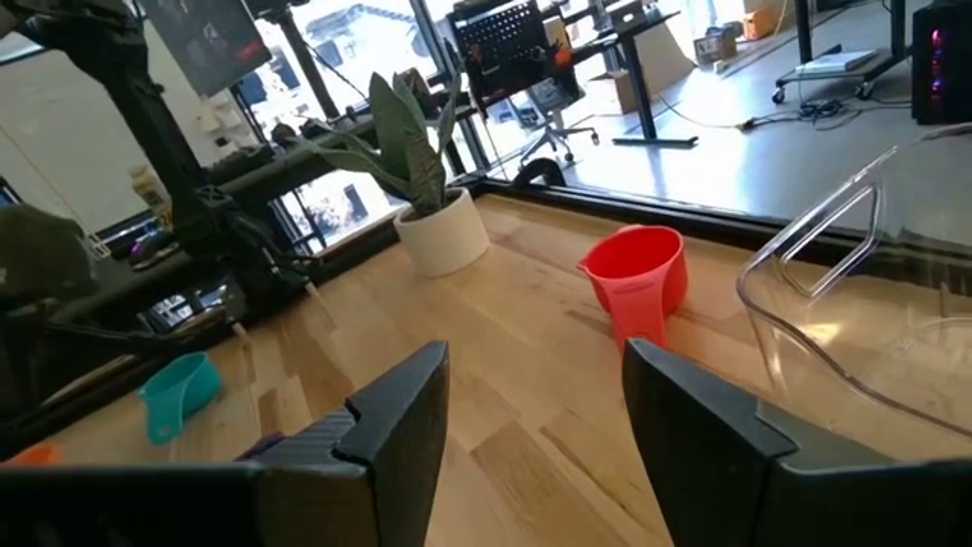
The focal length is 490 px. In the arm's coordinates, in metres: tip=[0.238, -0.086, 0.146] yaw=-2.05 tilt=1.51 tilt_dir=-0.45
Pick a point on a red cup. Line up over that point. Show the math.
Red cup: at (629, 281)
Going straight down, the gripper lands: below the image
Error right in the image ≈ 0.046 m
Error up in the image ≈ 0.218 m
Image right, in the arm's axes = (cos(yaw), sin(yaw)) = (cos(-2.05), sin(-2.05)) = (-0.461, -0.887)
Image up, in the arm's axes = (-sin(yaw), cos(yaw)) = (0.887, -0.461)
Move = error right × image right + error up × image up = 0.046 × (-0.461, -0.887) + 0.218 × (0.887, -0.461) = (0.172, -0.141) m
Target = tip + move = (0.238, -0.086) + (0.172, -0.141) = (0.410, -0.227) m
Distance to move = √(0.172² + (-0.141)²) = 0.222 m
Lined up already (within 0.02 m)? 0.222 ≥ 0.02, so no
